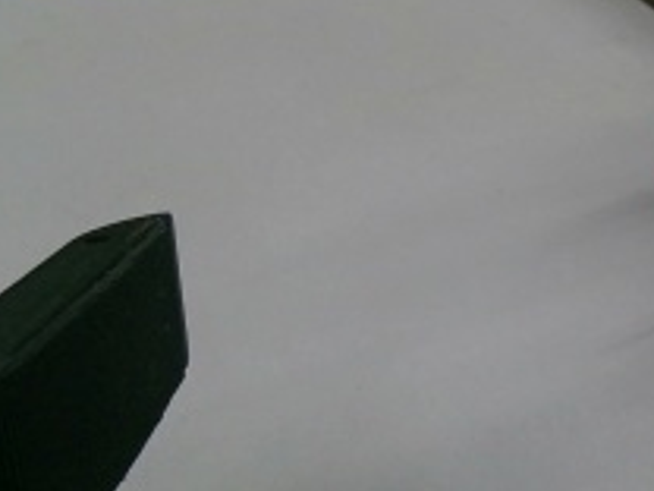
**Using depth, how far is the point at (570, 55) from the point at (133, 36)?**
approximately 21.0 cm

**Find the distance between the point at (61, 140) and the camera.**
approximately 27.2 cm

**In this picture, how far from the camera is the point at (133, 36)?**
approximately 33.0 cm

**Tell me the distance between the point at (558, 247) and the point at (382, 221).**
approximately 6.3 cm

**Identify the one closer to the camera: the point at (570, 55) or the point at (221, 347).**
the point at (221, 347)

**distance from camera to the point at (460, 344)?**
approximately 20.2 cm

